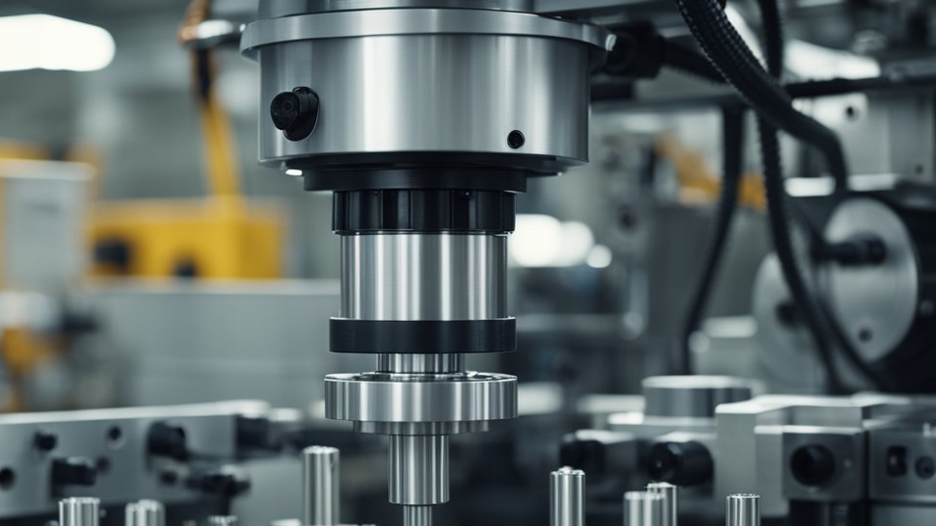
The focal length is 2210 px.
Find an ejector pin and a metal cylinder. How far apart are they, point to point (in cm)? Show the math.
Ejector pin: at (566, 507), depth ~ 122.0 cm
Metal cylinder: at (423, 276), depth ~ 118.7 cm
Difference in the image plane ~ 14.9 cm
Depth difference = 122.0 - 118.7 = 3.3 cm
Total distance = sqrt(difference in the image plane**2 + depth difference**2) = sqrt(14.9**2 + 3.3**2) = 15.3 cm
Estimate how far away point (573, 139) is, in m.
1.207
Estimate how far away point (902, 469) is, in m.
1.392
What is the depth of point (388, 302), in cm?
119.1
